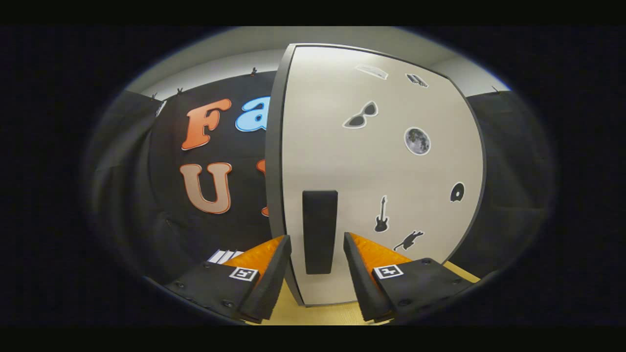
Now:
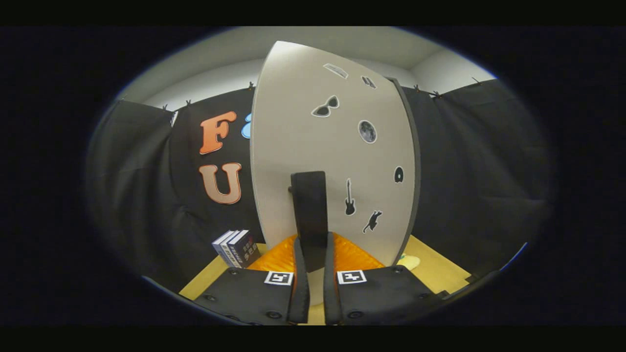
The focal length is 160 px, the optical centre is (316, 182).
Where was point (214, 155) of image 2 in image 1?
[199, 152]
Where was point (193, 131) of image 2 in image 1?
[178, 122]
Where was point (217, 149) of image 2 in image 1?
[202, 145]
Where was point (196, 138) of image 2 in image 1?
[180, 130]
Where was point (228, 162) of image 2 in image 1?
[215, 162]
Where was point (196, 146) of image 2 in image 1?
[178, 140]
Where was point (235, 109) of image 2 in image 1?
[231, 97]
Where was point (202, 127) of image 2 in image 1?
[188, 117]
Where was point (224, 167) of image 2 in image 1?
[209, 168]
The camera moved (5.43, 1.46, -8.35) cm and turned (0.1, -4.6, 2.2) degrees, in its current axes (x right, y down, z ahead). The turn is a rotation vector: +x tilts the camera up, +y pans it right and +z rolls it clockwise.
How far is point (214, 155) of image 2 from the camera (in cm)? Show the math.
Same point in image 1: (199, 152)
Lens distortion: too large to triangulate
Depth by eye ≈ 84.5 cm
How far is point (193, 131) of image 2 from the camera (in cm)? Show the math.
Same point in image 1: (178, 122)
Lens distortion: too large to triangulate
Depth by eye ≈ 81.2 cm
